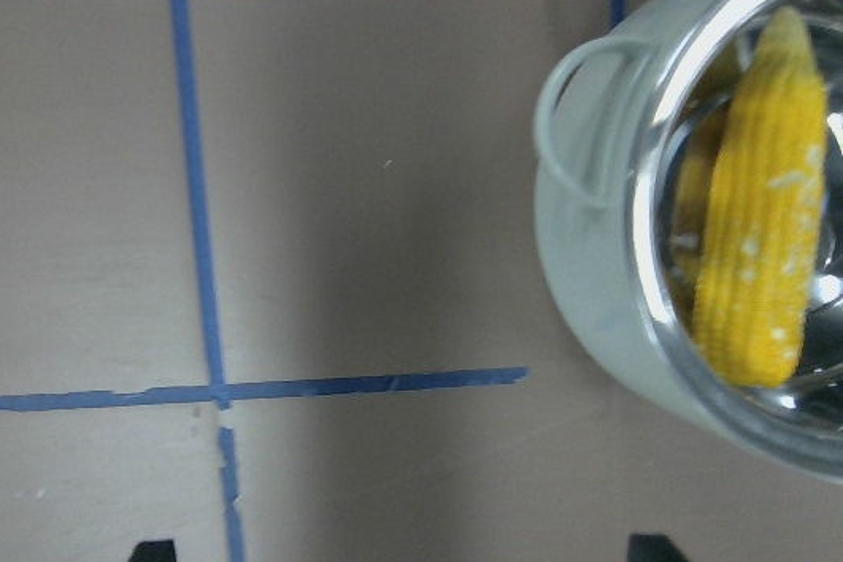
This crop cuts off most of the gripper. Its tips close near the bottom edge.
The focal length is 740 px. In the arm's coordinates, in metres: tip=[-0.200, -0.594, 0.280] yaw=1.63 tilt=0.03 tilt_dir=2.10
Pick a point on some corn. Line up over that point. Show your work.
Corn: at (759, 243)
Where the gripper would land: (350, 343)
Offset right in the image ~ 0.185 m
Offset up in the image ~ 0.057 m
Image right, in the arm's axes = (cos(yaw), sin(yaw)) = (cos(1.63), sin(1.63)) = (-0.059, 0.998)
Image up, in the arm's axes = (-sin(yaw), cos(yaw)) = (-0.998, -0.059)
Move = offset right * image right + offset up * image up = 0.185 * (-0.059, 0.998) + 0.057 * (-0.998, -0.059) = (-0.068, 0.181) m
Goal = tip + move = (-0.200, -0.594) + (-0.068, 0.181) = (-0.268, -0.413) m
Distance to move = sqrt((-0.068)**2 + 0.181**2) = 0.193 m
Lined up before the move (within 0.02 m)? 0.193 >= 0.02, so no
